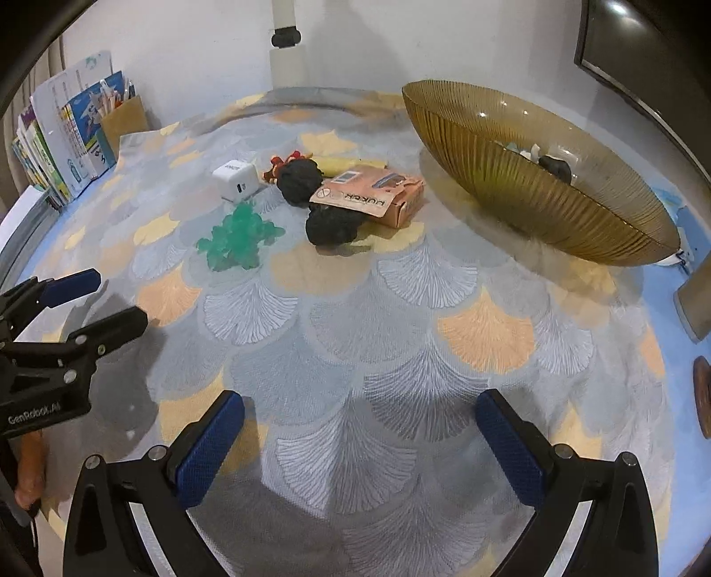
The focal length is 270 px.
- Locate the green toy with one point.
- (x=238, y=238)
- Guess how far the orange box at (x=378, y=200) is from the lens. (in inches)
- 5.8 in.
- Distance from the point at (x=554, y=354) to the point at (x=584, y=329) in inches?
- 1.5 in.
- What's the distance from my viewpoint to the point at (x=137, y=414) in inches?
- 4.1 in.
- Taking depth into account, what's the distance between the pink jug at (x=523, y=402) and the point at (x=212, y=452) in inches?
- Can't see any pink jug.
